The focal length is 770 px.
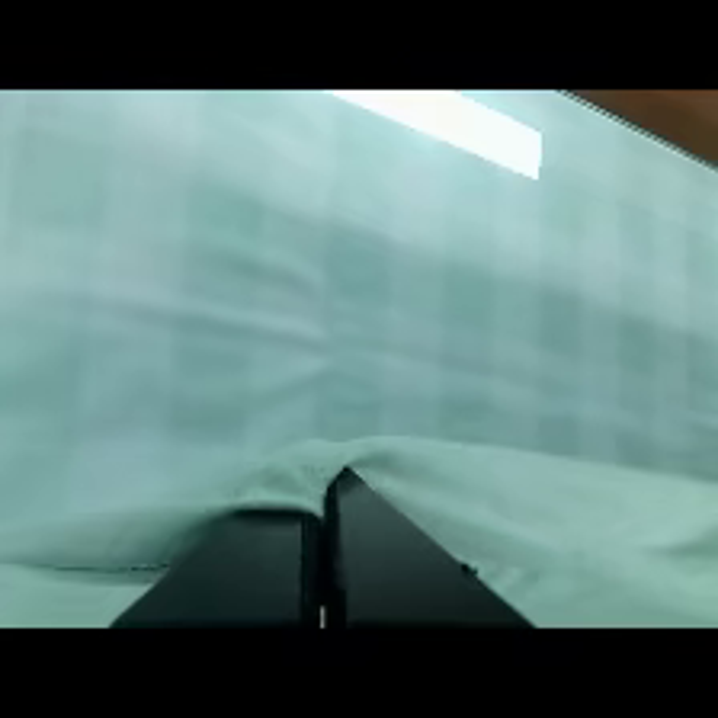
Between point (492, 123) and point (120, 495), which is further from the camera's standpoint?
point (492, 123)

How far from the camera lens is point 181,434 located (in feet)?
1.139

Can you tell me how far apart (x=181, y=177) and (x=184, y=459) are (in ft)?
0.440

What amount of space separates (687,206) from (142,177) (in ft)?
1.411

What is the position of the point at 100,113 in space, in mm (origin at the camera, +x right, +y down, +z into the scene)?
(-106, -118, 351)

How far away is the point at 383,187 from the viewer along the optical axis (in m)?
0.432

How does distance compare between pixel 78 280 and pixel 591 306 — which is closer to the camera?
pixel 78 280

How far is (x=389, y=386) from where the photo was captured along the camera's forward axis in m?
0.414

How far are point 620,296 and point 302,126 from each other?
0.847 feet

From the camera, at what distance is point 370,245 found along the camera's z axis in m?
0.422

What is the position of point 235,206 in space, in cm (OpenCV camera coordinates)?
(-4.9, -8.2, 38.0)

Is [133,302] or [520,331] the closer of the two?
[133,302]

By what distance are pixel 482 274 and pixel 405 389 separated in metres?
0.096

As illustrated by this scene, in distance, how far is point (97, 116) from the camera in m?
0.350

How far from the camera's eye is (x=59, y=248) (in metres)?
0.331

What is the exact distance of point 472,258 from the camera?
0.461 metres

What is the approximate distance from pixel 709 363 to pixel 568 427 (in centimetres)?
16.7

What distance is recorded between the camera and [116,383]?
0.335 metres

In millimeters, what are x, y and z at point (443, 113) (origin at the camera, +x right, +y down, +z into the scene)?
(66, -156, 464)

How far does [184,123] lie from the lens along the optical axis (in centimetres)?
37.3

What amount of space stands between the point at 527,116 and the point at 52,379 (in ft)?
1.148
